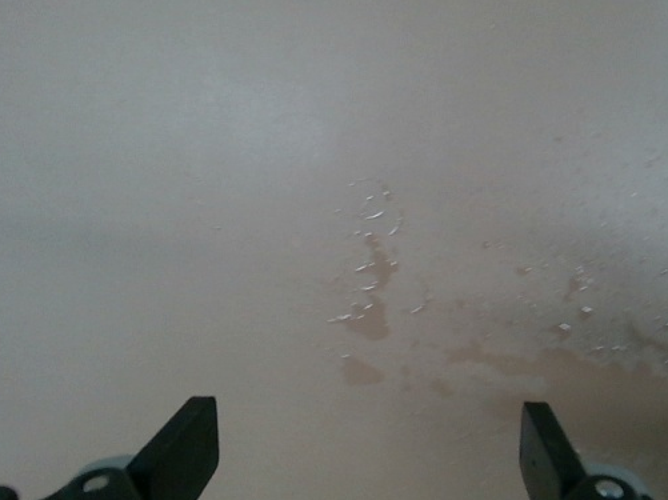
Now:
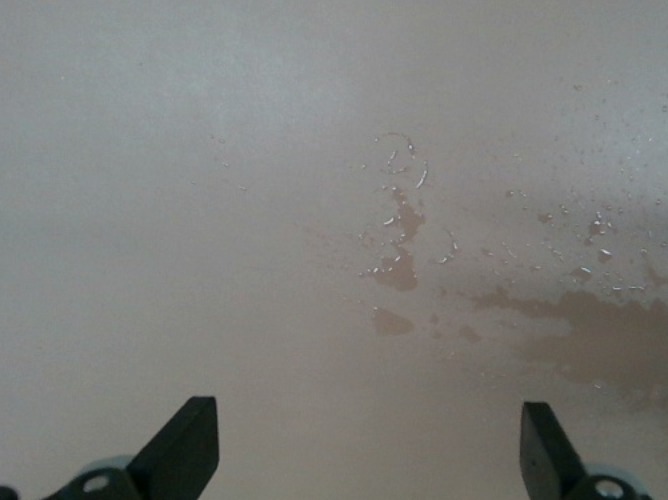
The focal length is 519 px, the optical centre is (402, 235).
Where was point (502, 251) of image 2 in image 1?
[477, 303]
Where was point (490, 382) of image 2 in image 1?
[461, 439]
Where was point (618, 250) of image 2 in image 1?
[599, 307]
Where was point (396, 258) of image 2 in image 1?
[368, 305]
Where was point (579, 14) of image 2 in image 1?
[561, 65]
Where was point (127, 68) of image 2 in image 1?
[108, 104]
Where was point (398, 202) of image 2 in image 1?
[371, 248]
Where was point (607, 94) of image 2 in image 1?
[589, 146]
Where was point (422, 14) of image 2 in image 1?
[401, 60]
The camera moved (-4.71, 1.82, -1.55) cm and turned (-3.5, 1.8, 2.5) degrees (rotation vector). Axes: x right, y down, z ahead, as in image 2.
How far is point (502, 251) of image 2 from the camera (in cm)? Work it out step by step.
Match in image 1: (477, 303)
Lens distortion: small
Without the rotation = (477, 303) rotated by (3.5, -1.8, -2.5) degrees = (462, 268)
Shift in x = 462 - 502 = -40 px
Pixels from centre = 462 - 402 = 60 px
Depth = (focal length * move right - pixels from centre * move ahead) / shift = (519 * (-4.71) - 60 * (-1.55)) / (-40) = (-2444.49 - (-93)) / (-40) = -2351.49 / (-40) = 58.8 cm
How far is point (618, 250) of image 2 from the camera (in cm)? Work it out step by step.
Match in image 1: (599, 307)
Lens distortion: small
Without the rotation = (599, 307) rotated by (3.5, -1.8, -2.5) degrees = (582, 266)
Shift in x = 582 - 618 = -36 px
Pixels from centre = 582 - 402 = 180 px
Depth = (focal length * move right - pixels from centre * move ahead) / shift = (519 * (-4.71) - 180 * (-1.55)) / (-36) = (-2444.49 - (-279)) / (-36) = -2165.49 / (-36) = 60.2 cm
